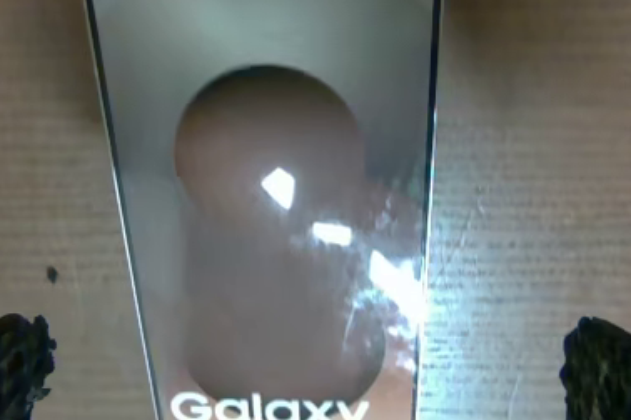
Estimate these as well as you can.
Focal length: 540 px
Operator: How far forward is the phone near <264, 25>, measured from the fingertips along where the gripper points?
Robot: It's 46 mm.
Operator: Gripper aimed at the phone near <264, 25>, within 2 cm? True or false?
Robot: False
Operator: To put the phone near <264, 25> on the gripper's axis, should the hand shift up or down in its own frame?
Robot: Move up.
